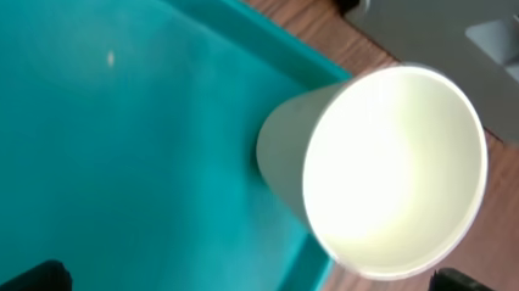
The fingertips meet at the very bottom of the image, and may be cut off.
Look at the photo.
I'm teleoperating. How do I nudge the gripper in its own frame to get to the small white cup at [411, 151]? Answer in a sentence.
To land the fingertips on the small white cup at [411, 151], translate the gripper 6.2 cm right, 0.3 cm up and 6.3 cm forward.

